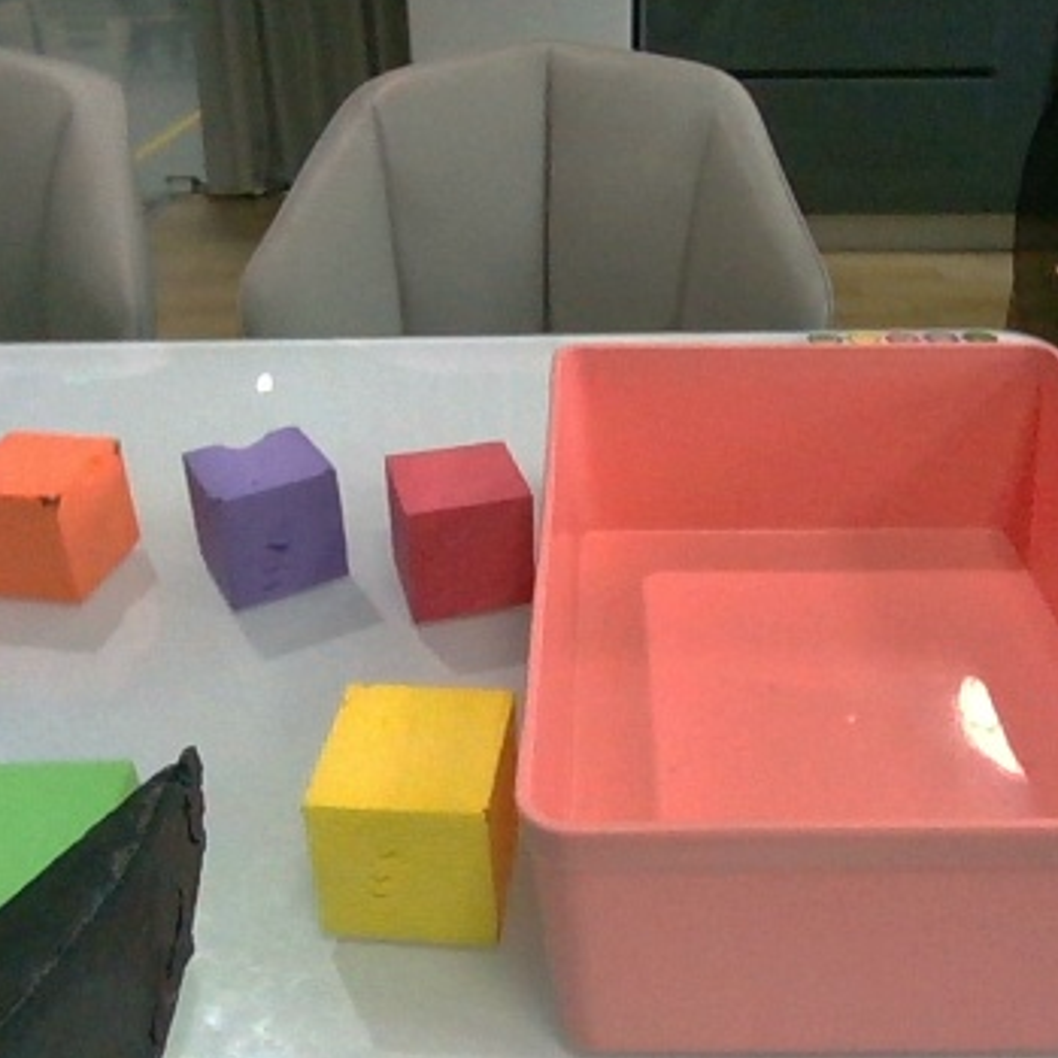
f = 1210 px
Edge to edge, the purple cube located at (268,516) spans 7.1 cm.
The estimated distance from the purple cube located at (268,516) to the pink bin located at (895,662) is 29.5 cm.
Of the two, the block located at (410,795) and the pink bin located at (895,662), the farther is the pink bin.
